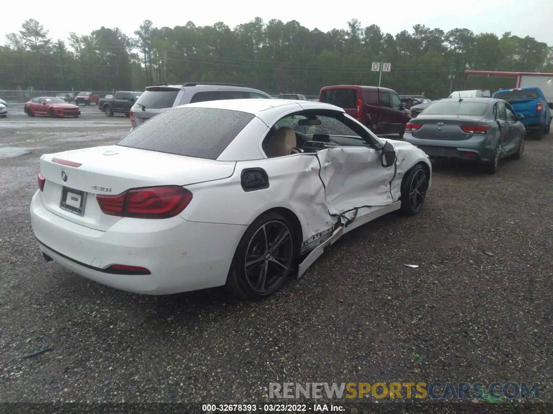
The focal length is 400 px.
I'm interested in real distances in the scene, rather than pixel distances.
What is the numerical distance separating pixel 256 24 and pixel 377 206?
82875mm

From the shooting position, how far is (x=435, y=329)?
2.84 m

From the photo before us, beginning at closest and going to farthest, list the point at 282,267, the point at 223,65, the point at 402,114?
the point at 282,267 < the point at 402,114 < the point at 223,65

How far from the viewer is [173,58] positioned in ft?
215

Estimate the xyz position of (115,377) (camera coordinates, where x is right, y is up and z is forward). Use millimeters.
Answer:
(-939, -991, 2355)

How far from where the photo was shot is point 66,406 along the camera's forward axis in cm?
214

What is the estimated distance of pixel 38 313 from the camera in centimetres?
296

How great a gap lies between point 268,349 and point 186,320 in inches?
26.8

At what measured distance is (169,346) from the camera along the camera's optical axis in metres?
2.63

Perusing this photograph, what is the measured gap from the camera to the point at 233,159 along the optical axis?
291 cm

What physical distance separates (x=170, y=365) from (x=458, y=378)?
1719 mm

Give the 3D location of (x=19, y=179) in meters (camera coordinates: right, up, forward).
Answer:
(-4.51, 0.48, 7.10)

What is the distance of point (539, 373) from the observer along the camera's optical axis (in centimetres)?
241

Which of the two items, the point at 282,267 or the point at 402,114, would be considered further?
the point at 402,114

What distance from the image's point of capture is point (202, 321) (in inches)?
114

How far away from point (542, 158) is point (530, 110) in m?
5.09

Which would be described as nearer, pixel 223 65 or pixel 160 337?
pixel 160 337

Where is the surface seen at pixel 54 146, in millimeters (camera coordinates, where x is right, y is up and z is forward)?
(-6273, 1708, 11461)

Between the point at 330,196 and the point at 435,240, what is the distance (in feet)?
4.74

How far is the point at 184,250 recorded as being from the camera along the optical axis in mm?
2545

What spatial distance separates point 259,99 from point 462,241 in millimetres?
2677

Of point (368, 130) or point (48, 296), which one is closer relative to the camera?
point (48, 296)

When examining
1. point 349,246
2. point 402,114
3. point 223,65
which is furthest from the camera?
point 223,65
